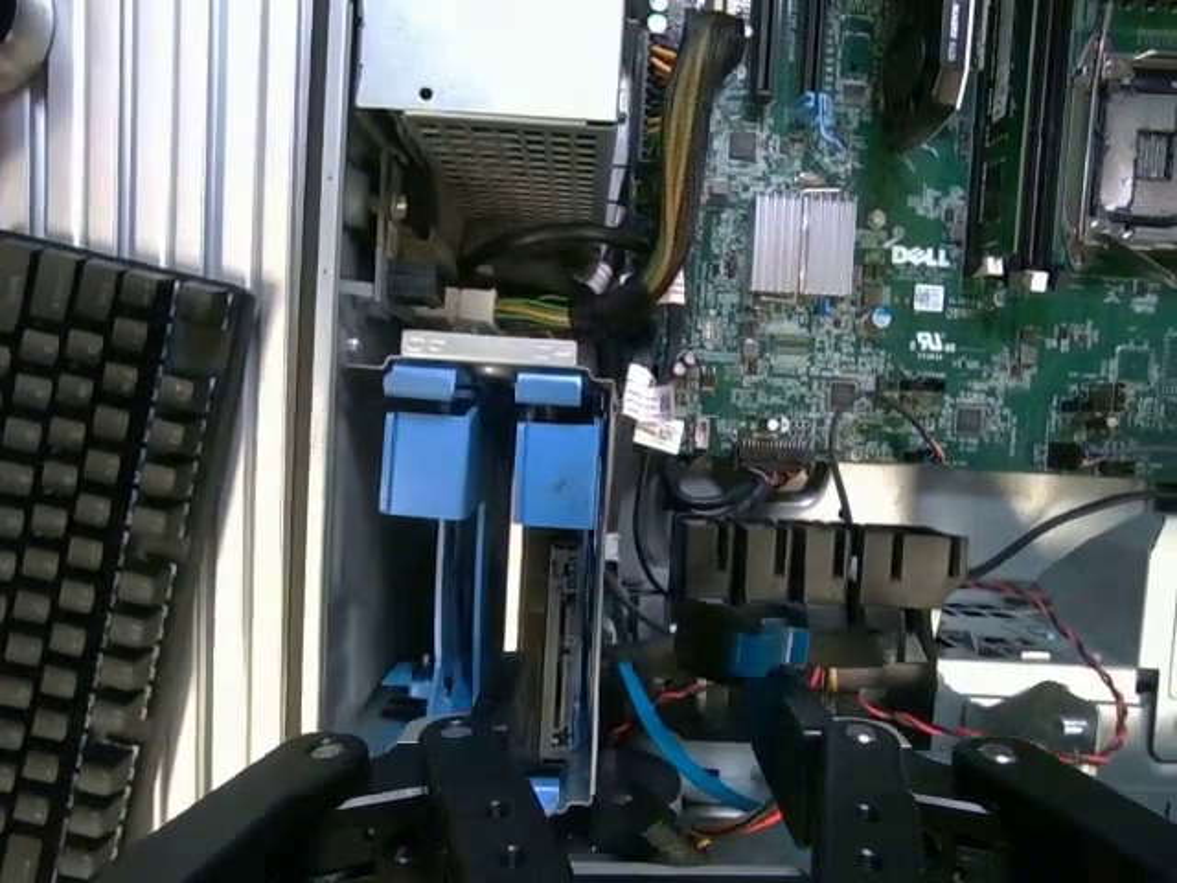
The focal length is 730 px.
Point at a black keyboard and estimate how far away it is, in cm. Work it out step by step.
Location: (120, 354)
Edge pixels: (126, 263), (126, 819)
Size in the image = 819 − 263 = 556 px
Actual size ≈ 25.0 cm
Depth = focal length × actual size ÷ size in the image = 730 × 25.0 ÷ 556 = 32.8 cm
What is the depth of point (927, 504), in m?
0.338
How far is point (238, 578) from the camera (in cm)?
34.8
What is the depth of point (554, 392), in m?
0.180
